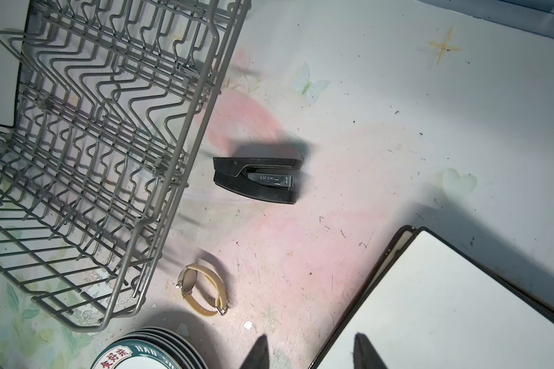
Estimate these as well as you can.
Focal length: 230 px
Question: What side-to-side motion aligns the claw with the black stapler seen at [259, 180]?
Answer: 0.06 m to the left

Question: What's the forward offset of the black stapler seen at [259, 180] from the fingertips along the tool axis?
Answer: 0.19 m

